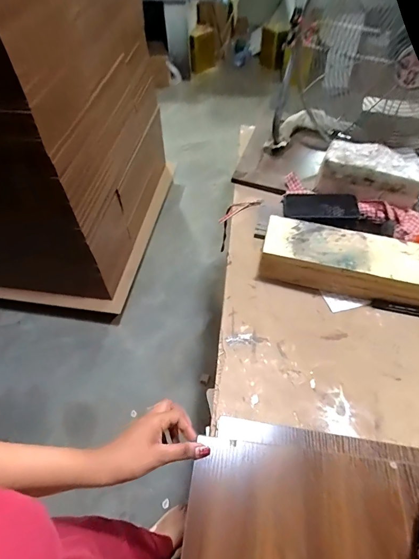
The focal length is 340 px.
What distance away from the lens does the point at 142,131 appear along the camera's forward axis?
1785 millimetres

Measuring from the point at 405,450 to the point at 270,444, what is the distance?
0.201 meters

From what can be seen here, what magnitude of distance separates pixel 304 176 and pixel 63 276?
1228 mm

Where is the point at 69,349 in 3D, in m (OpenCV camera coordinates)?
(-0.699, 0.353, 1.691)

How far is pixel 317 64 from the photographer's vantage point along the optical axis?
81.7cm

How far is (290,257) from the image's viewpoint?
25.20 inches

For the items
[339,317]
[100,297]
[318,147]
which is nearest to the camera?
[339,317]

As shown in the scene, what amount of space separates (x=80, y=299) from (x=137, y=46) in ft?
3.762

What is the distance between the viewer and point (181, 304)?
164.7cm

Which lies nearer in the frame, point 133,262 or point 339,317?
point 339,317

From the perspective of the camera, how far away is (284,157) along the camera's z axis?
97.8 centimetres

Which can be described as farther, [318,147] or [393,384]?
[318,147]

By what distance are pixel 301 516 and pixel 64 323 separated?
5.078 ft

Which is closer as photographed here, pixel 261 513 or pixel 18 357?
pixel 261 513

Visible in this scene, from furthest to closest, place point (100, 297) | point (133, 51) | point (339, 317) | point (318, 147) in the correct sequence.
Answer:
point (100, 297) > point (133, 51) > point (318, 147) > point (339, 317)

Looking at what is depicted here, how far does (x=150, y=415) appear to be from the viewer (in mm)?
467

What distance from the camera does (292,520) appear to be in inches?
16.49

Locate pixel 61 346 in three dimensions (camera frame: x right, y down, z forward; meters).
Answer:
(-0.743, 0.339, 1.702)

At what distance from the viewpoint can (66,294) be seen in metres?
1.706

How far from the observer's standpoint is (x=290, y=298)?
67.2cm

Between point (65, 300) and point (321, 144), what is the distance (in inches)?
53.61

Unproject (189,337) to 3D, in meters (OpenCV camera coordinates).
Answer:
(-0.089, 0.266, 1.540)

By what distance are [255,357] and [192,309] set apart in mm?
1035
